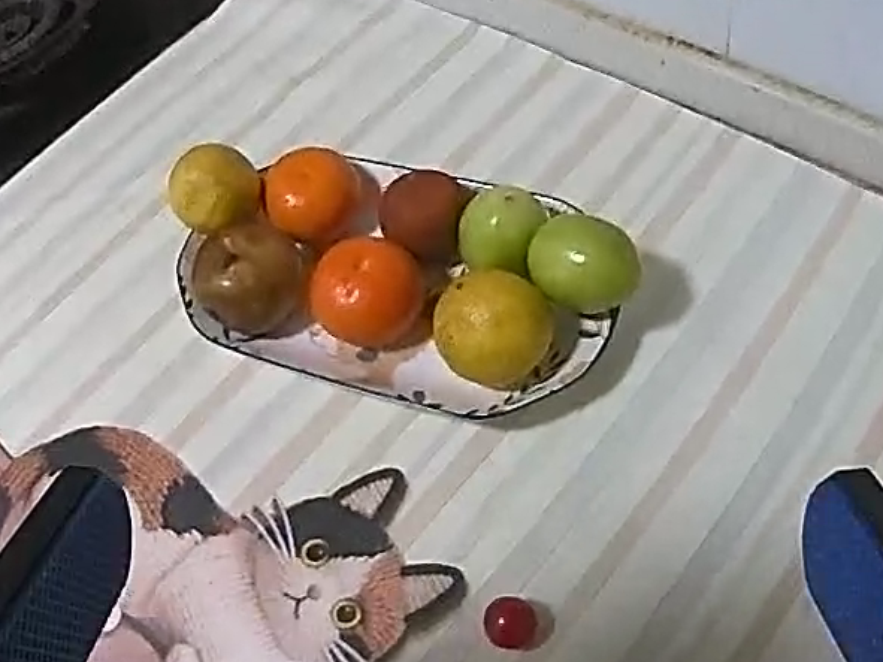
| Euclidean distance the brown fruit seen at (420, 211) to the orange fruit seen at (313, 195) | 7.1 cm |
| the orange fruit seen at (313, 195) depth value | 55.4 cm |
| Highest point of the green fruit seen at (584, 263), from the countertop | 7.2 cm |
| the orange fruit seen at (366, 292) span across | 6.4 cm |
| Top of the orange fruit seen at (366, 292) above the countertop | 5.8 cm |
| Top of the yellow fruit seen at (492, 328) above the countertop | 6.5 cm |
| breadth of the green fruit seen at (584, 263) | 6.0 cm |
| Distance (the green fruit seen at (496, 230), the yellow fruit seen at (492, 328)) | 6.3 cm |
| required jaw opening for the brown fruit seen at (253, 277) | 6.6 cm |
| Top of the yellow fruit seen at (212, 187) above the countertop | 8.1 cm |
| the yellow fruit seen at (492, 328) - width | 6.1 cm |
